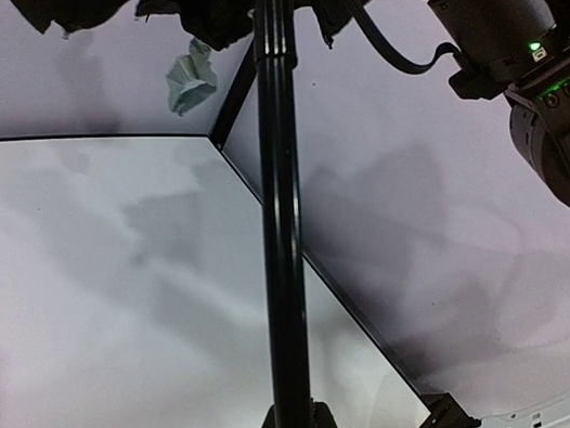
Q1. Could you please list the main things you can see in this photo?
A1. There is a long upright pole, a crumpled piece of material, some dark ragged-edged material, a device with a small light, and pale panels with dark edging.

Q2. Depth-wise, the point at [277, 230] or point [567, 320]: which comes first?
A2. Looking at the point at [277, 230] and point [567, 320], what sits nearer the lens is the point at [277, 230].

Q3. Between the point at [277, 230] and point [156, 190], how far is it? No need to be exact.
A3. Measured point to point, point [156, 190] and the point at [277, 230] are 23 inches apart.

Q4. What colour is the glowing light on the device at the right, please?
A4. The glowing light is green.

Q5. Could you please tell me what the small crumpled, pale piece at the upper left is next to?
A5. It is next to the upright pole, just to its left.

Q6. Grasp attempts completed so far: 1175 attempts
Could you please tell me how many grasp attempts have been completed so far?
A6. 1175 attempts

